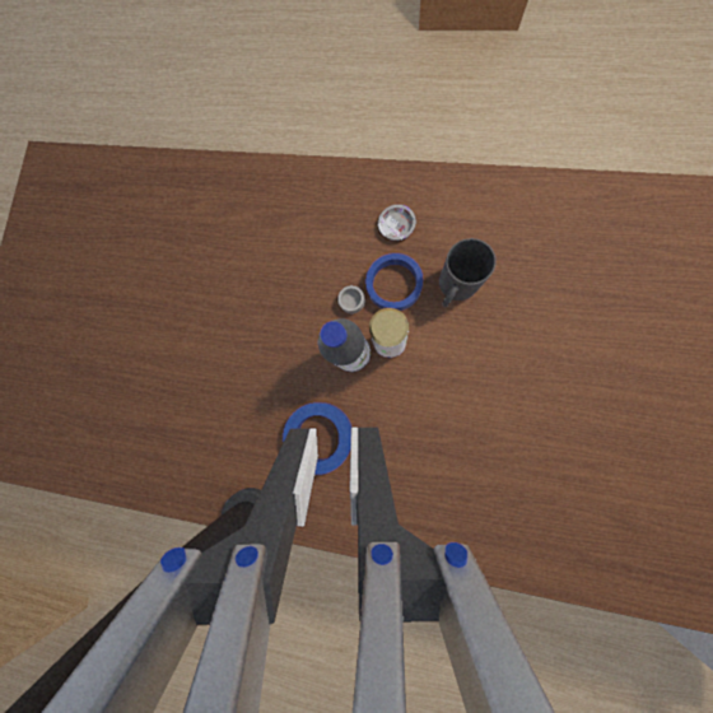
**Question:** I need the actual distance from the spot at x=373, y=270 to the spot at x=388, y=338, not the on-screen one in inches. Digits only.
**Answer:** 7.0

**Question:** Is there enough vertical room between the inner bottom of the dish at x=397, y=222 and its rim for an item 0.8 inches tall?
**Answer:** nope

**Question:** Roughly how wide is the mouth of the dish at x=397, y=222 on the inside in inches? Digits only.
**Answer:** 2.2

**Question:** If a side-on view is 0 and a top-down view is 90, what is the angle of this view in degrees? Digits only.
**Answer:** 81

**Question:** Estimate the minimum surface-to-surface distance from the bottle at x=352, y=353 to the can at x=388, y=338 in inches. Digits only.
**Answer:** 0.4

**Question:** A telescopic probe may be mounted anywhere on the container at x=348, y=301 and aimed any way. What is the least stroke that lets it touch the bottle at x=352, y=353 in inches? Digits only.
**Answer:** 1.6

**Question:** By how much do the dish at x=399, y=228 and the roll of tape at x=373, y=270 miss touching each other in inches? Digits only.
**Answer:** 1.2

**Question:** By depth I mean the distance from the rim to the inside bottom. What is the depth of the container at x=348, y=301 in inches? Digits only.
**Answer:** 0.7

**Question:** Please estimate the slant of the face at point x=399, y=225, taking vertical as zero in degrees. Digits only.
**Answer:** 89

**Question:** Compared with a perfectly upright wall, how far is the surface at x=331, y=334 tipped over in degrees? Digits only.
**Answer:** 90

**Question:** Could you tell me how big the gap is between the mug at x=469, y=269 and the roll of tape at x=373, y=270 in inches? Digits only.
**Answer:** 1.1

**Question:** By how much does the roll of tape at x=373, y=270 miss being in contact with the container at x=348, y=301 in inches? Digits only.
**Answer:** 0.4

